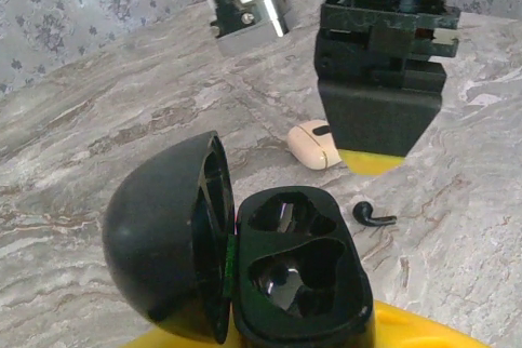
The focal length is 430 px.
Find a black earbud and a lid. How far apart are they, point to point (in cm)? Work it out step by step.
Black earbud: at (363, 210), depth: about 31.5 cm
Lid: at (169, 224), depth: about 5.7 cm
Offset in the image plane: about 6.9 cm
Depth offset = 31.5 - 5.7 = 25.8 cm
Distance = sqrt(offset in the image plane^2 + depth offset^2) = sqrt(6.9^2 + 25.8^2) = 26.7 cm
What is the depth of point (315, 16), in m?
0.635
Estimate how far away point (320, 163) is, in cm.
35.4
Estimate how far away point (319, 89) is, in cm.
20.4
